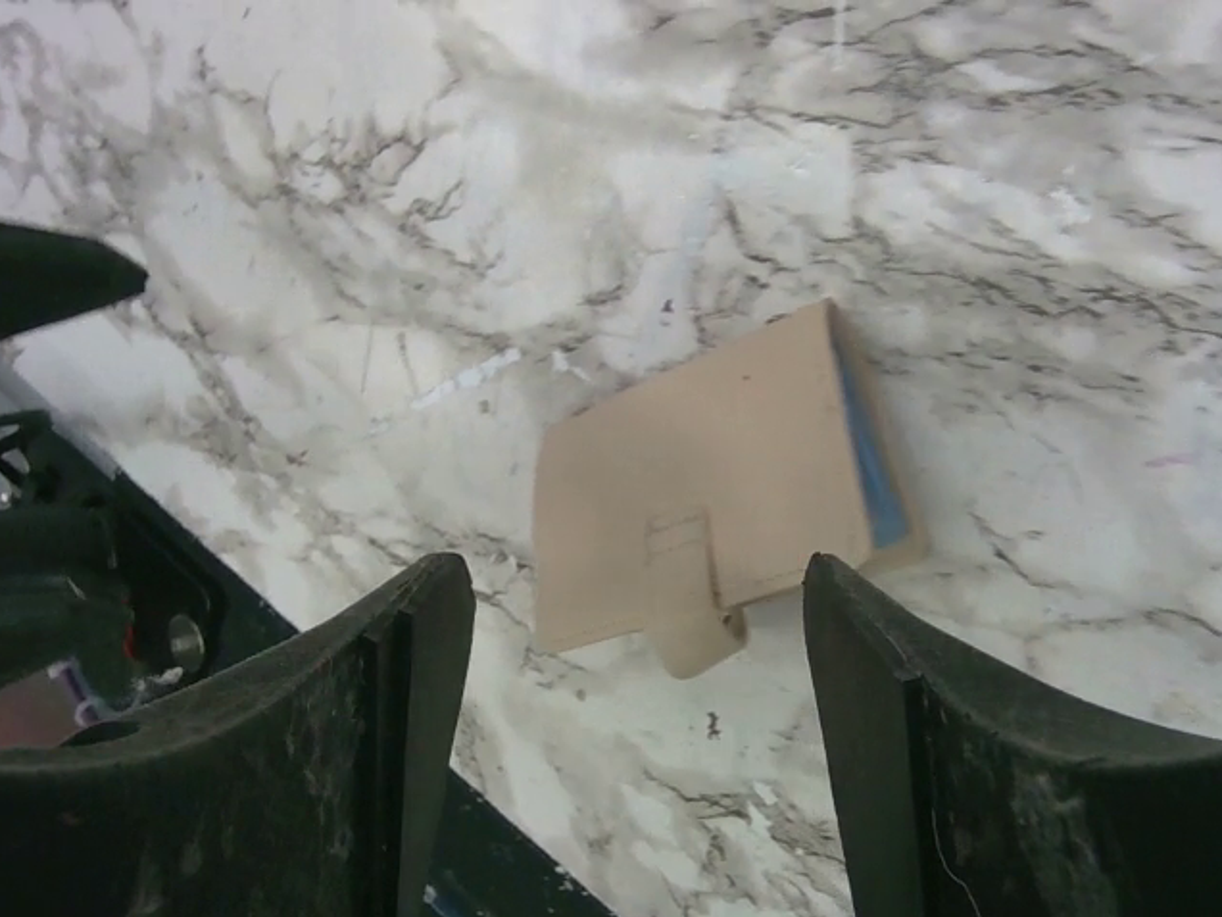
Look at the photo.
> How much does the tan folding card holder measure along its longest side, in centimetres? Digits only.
11.0
